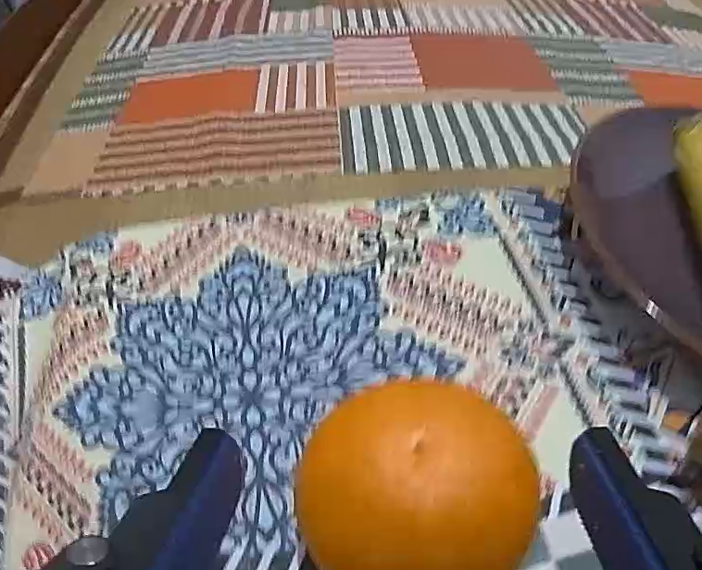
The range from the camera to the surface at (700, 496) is 15.5 centimeters.
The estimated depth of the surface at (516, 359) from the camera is 19.9 centimeters.
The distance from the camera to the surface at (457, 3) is 86.5 centimeters.
